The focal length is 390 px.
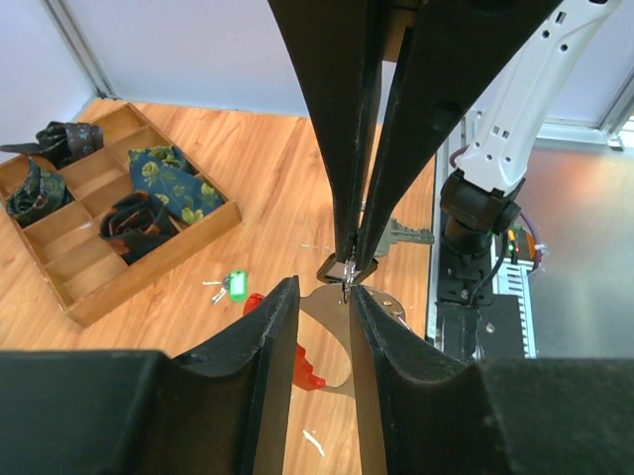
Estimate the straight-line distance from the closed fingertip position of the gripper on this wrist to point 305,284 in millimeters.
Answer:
387

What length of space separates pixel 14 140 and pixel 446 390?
87.6 cm

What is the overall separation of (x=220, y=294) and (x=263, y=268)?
68 mm

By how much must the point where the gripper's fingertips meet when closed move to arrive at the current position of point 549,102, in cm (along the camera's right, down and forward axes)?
(20.7, -14.5, 20.1)

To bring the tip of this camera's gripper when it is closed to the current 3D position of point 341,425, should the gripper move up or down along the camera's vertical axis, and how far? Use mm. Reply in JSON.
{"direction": "down", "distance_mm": 187}

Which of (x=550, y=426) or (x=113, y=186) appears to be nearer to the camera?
(x=550, y=426)

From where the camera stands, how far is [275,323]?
98 millimetres

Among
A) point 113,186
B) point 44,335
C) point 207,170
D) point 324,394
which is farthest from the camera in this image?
point 207,170

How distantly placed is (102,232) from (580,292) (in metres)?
0.63

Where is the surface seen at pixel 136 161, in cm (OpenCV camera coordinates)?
(-28.1, -11.9, 57.9)

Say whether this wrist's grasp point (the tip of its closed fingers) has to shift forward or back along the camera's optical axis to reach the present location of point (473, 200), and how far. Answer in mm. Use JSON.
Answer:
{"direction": "forward", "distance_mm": 292}

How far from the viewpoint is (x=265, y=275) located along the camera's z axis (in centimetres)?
54.5

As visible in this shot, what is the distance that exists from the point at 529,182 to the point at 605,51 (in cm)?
22.8

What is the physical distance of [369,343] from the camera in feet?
0.29

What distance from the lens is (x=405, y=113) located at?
0.09 meters

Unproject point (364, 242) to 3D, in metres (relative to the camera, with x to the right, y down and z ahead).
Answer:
(0.015, 0.001, 0.141)

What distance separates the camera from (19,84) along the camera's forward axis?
676 mm

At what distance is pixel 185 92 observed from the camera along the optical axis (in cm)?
82.4

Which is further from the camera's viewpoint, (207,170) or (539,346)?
(207,170)

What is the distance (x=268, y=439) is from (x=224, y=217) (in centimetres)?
51.2

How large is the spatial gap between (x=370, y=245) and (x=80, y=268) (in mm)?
549

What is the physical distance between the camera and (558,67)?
32.4 cm

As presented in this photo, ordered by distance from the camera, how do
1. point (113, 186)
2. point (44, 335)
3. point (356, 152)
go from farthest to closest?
1. point (113, 186)
2. point (44, 335)
3. point (356, 152)

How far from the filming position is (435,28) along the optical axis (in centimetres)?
7.0

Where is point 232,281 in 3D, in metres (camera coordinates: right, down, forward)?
(-0.125, 0.056, 0.534)

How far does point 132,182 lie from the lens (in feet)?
1.87
